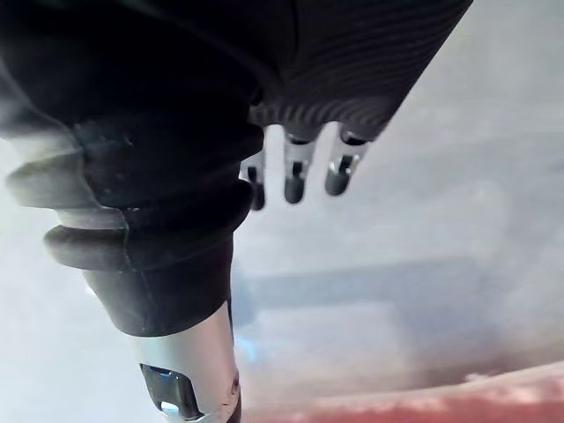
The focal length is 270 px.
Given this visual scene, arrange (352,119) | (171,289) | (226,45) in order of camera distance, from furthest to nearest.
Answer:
(352,119) > (171,289) > (226,45)

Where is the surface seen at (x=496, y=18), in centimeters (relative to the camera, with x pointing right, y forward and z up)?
(18.8, 22.1, 17.1)

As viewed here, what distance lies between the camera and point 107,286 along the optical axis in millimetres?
65

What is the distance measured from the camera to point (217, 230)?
0.06m

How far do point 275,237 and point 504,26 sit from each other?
0.27 metres

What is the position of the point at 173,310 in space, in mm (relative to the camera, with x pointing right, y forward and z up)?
(-27, 71, -24)

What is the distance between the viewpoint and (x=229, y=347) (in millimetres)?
95

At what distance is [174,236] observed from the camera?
5.7 cm

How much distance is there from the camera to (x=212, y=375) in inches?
3.50

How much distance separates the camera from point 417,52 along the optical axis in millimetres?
66

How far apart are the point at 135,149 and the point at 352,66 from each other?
0.05 m

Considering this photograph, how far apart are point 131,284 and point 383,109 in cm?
8.9

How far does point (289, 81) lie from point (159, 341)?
0.08 metres

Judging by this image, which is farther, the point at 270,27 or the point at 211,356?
the point at 211,356

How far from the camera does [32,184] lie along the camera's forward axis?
51 mm

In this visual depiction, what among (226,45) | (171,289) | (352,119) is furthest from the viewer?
(352,119)

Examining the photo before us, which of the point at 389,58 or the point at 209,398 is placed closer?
the point at 389,58

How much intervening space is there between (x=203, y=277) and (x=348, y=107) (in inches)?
2.66

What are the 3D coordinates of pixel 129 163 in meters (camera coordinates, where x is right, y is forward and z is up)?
(-0.026, 0.048, 0.010)

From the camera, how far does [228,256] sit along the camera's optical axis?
7.9 centimetres

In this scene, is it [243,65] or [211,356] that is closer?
[243,65]

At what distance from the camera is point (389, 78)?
7.3 cm
